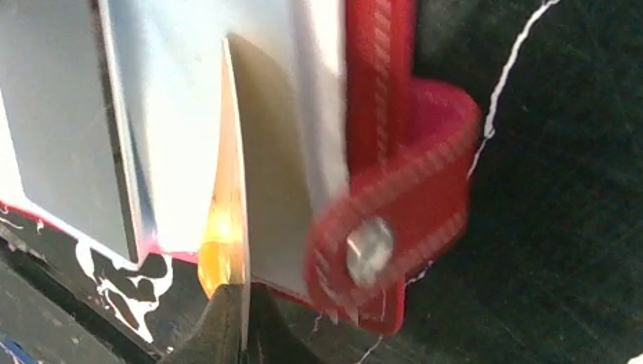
[request] Looking at this photo, would you say point x=150, y=195 is nearer to the camera than point x=598, y=125? Return a boolean.
[reply] false
[request] Q: distance between point x=120, y=184 and point x=495, y=269 (centimeters)?
[reply] 9.6 centimeters
[request] how far behind point x=364, y=208, depth-wise, is point x=409, y=342 (centimeters)?
[reply] 4.2 centimeters
